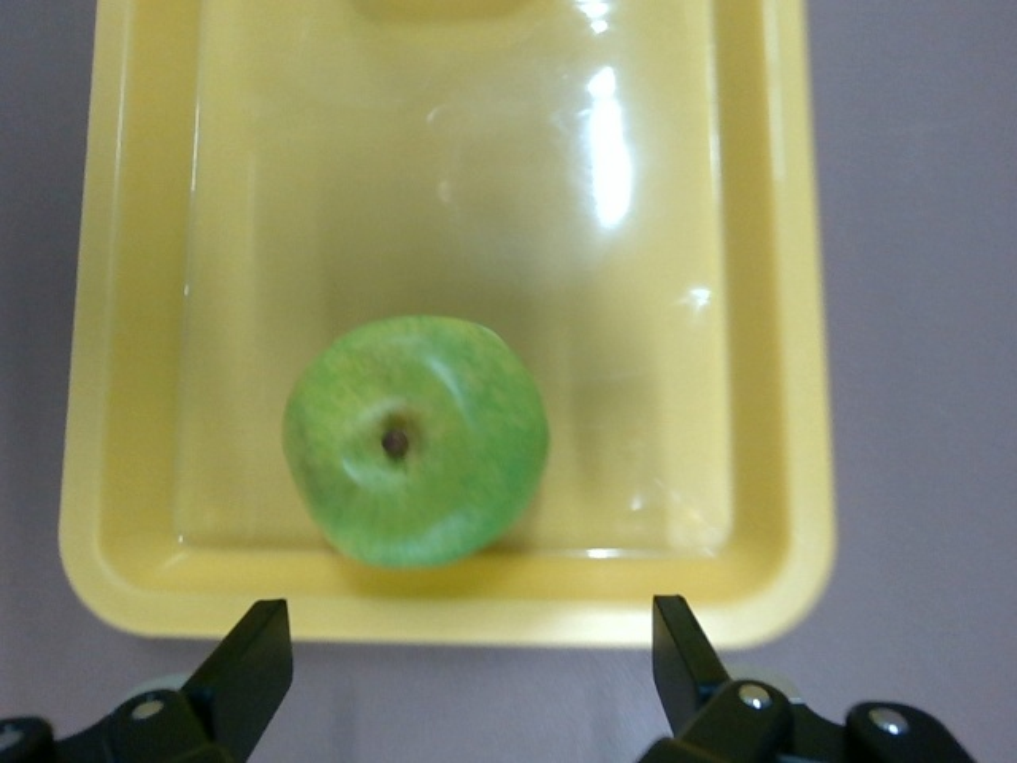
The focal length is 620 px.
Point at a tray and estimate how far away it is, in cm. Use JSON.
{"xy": [577, 175], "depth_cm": 24.4}
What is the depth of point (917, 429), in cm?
22.7
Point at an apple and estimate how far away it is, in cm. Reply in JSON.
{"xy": [415, 422], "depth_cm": 16.7}
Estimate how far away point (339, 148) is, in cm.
25.0
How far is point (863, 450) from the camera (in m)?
0.23
